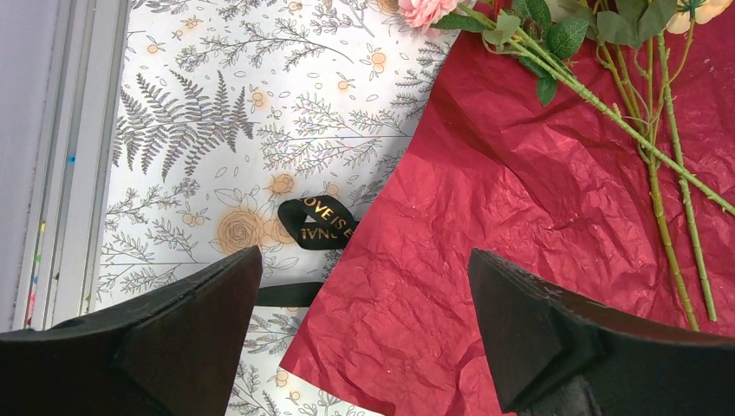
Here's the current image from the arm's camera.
**Question:** Could you tell me how far to the left or right the paper at <519, 181> is from the fingers in centimetres?
**Answer:** 13.2 centimetres right

**Question:** How far must you still advance to be level with the paper at <519, 181> in centimetres?
**Answer:** ~14.5 centimetres

